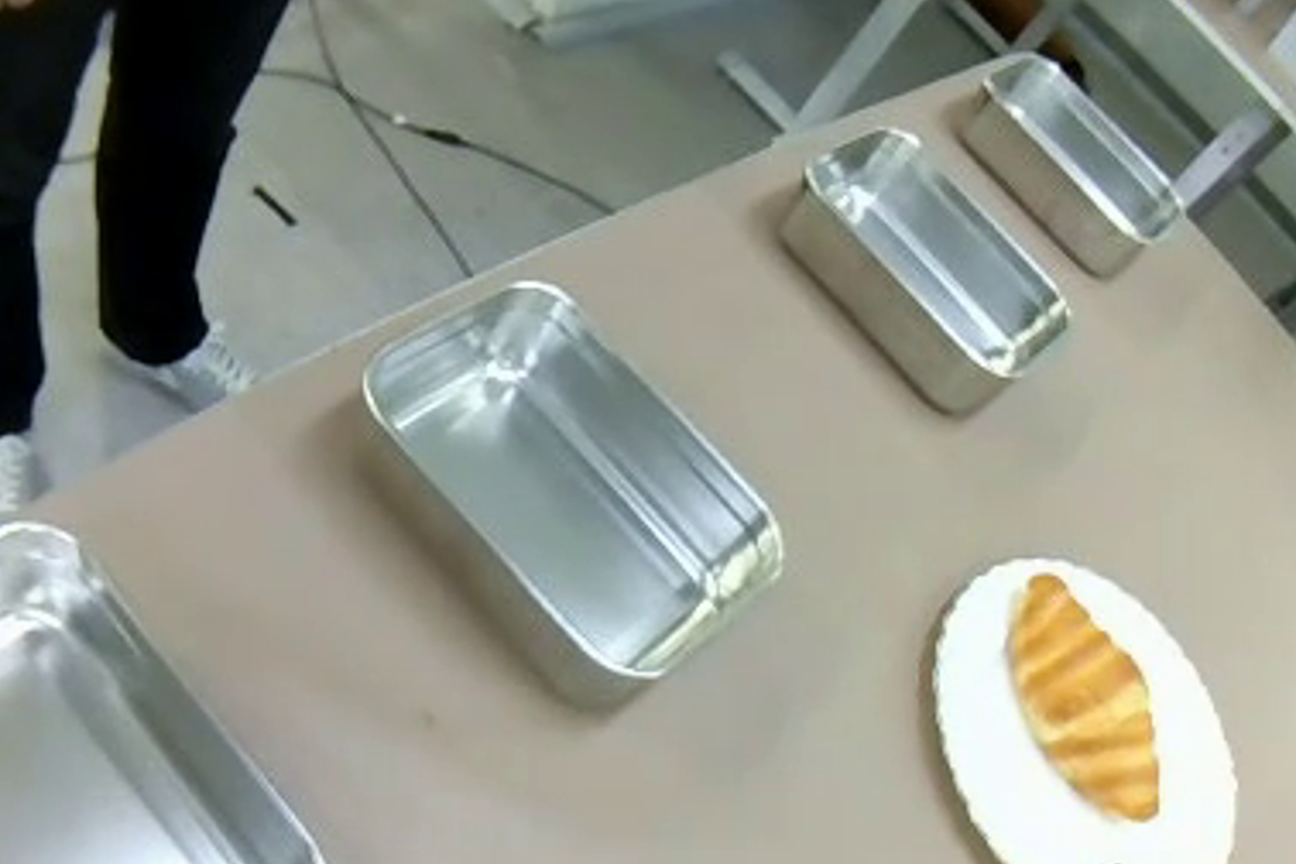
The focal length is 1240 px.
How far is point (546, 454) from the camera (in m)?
0.605
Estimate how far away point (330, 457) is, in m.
0.551
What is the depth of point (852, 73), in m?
1.515
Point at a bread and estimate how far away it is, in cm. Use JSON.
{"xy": [1085, 697], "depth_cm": 64.3}
